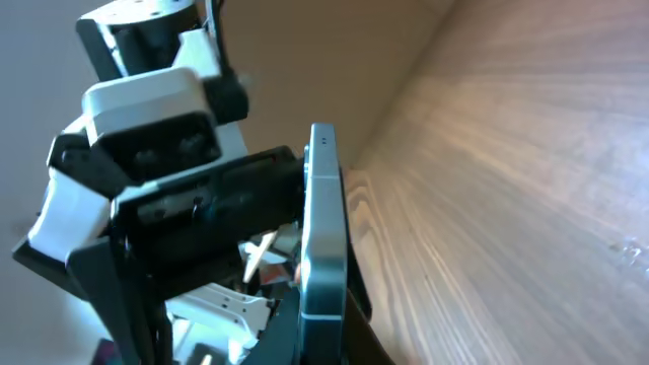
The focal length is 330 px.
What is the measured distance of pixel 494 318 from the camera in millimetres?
334

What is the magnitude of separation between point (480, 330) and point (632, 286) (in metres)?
0.142

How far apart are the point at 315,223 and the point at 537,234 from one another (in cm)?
34.6

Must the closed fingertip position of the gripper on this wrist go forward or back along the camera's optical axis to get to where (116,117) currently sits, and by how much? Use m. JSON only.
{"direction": "forward", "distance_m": 0.028}

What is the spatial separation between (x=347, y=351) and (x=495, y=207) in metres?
0.399

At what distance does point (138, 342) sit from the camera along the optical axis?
5.57 inches

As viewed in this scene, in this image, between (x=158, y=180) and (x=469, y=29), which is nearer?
(x=158, y=180)

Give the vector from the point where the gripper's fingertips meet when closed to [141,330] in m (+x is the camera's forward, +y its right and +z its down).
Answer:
(0.054, -0.082, 0.032)

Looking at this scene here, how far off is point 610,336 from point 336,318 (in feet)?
0.950

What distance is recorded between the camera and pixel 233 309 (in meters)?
0.459

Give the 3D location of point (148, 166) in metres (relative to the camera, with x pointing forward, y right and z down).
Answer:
(0.150, -0.079, -0.007)

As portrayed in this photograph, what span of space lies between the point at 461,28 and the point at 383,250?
0.521 m

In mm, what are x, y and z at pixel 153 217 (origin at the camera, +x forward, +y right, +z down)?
(177, -91, 19)

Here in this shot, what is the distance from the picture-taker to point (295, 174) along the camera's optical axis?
0.186m

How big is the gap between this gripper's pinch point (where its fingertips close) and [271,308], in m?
0.431

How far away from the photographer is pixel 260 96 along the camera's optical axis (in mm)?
901

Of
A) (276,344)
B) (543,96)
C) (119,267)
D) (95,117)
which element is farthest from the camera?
(543,96)

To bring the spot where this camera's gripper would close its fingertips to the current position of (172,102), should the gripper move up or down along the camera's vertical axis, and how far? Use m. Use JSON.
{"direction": "up", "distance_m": 0.065}

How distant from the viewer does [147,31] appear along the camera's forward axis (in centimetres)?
18.1

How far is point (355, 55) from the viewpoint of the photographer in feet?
2.864

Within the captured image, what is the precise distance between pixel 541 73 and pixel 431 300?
0.336 metres

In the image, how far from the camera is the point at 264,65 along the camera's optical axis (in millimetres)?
873

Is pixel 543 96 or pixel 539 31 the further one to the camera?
pixel 539 31

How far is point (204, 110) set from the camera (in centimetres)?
13.1

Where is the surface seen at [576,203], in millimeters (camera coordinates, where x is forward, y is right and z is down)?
(311, 243, 20)

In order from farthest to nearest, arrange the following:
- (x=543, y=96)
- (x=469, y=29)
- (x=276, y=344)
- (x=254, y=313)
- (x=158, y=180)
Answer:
1. (x=469, y=29)
2. (x=254, y=313)
3. (x=543, y=96)
4. (x=158, y=180)
5. (x=276, y=344)

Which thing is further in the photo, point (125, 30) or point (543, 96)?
point (543, 96)
